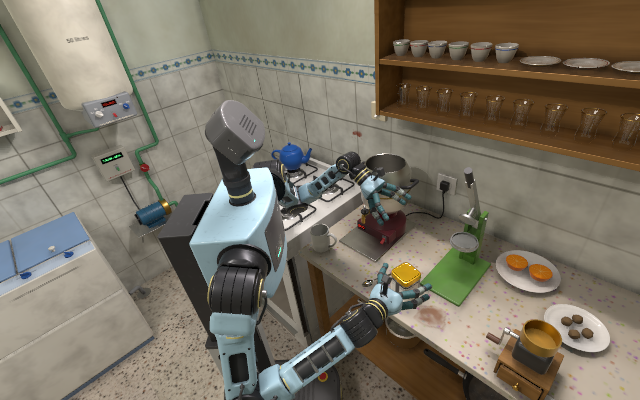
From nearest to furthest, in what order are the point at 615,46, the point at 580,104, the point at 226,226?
the point at 226,226, the point at 615,46, the point at 580,104

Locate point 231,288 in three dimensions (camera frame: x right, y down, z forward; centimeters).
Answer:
(-16.9, 16.9, 62.0)

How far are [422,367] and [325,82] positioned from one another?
1434mm

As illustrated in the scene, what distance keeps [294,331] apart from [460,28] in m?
1.624

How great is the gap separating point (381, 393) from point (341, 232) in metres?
0.920

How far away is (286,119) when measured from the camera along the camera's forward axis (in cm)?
202.2

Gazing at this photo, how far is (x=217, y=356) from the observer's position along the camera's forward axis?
3.416 ft

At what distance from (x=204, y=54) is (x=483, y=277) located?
7.201 feet

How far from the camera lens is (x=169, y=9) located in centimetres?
202.4

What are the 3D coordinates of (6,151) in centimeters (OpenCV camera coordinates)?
(-166.9, -25.8, 172.4)

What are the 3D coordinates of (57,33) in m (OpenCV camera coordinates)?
(-1.176, -0.746, 1.451)

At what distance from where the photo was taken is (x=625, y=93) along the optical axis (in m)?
0.848

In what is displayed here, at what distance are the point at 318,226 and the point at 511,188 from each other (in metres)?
0.752

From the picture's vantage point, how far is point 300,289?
160.2 centimetres

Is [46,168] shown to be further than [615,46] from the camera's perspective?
Yes

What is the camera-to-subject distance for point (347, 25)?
4.536ft

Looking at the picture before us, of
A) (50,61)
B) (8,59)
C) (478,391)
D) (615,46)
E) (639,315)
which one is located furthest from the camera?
(8,59)

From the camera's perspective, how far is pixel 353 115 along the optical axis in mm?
1596

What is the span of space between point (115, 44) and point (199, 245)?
1790mm

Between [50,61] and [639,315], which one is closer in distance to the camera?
[639,315]

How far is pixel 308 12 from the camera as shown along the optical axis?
1.503 metres

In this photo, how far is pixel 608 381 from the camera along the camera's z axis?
0.851 m

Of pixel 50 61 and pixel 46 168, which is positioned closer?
pixel 50 61
